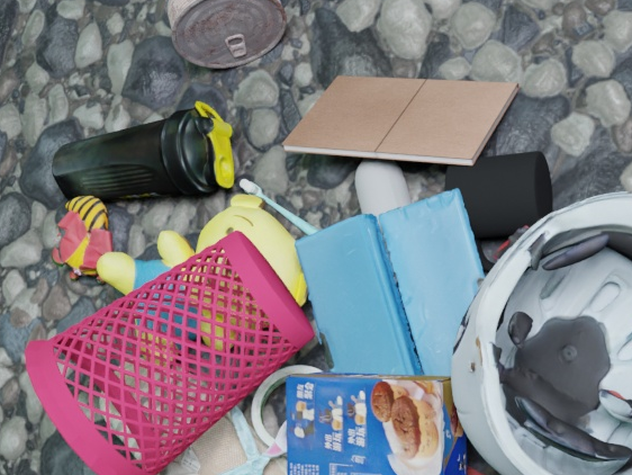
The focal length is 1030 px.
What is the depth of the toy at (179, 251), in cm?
110.5
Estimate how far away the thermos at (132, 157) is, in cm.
118.2
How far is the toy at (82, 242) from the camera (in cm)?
119.7
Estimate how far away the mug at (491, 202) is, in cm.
100.3
